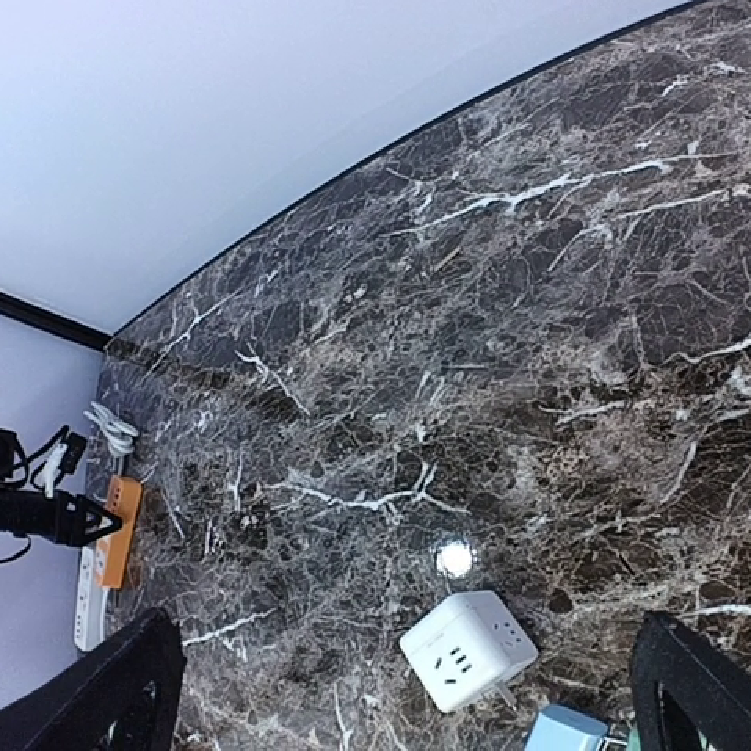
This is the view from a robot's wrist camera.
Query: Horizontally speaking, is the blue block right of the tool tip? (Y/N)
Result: Y
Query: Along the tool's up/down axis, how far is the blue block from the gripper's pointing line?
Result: 209 mm down
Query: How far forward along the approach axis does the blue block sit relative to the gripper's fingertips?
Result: 83 mm
